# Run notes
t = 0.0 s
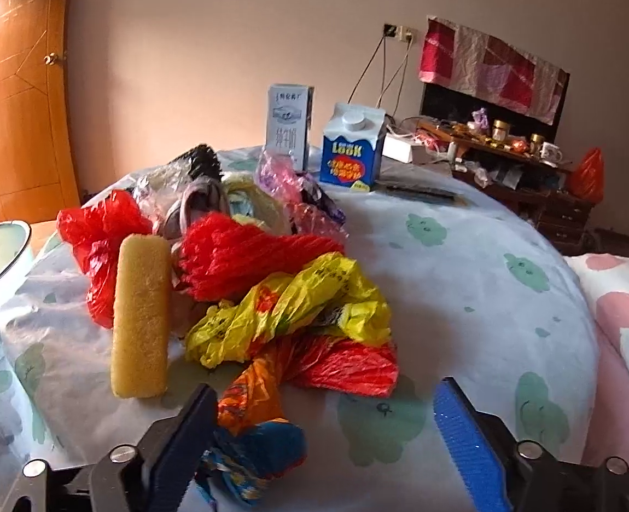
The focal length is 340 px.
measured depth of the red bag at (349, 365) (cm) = 15.6
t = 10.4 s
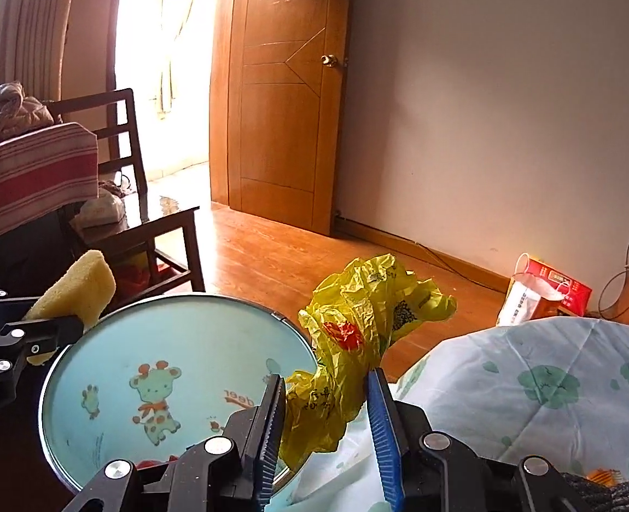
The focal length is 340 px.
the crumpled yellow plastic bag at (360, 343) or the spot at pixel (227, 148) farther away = spot at pixel (227, 148)
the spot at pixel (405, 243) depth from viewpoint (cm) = 175.5
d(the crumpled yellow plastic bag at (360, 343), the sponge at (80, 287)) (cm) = 16.0
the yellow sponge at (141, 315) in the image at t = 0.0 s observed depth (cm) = 15.2
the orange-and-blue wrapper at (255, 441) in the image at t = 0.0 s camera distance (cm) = 10.7
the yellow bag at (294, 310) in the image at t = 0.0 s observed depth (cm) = 15.4
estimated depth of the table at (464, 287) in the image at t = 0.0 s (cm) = 26.2
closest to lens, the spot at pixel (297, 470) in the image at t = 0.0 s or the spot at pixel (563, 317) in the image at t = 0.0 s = spot at pixel (297, 470) in the image at t = 0.0 s
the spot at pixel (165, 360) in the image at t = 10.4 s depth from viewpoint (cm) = 31.8
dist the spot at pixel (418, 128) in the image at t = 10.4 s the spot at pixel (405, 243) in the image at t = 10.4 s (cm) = 60.7
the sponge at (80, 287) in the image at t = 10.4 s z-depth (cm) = 16.4
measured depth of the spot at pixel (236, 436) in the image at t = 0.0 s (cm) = 10.8
